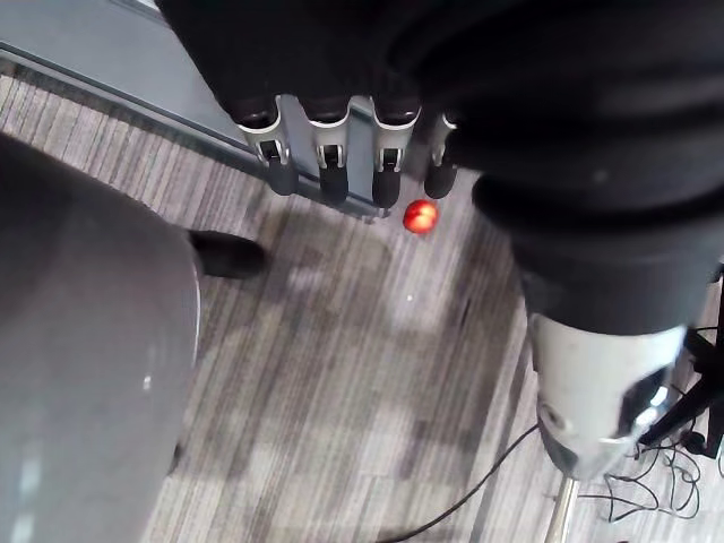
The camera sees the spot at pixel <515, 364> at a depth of 29.3 in.
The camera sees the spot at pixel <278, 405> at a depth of 23.3 in.
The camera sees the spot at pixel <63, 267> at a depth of 5.8 in.
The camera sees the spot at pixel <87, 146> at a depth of 18.3 in.
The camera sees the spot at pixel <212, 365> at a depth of 21.7 in.
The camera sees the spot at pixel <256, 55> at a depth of 2.9 in.
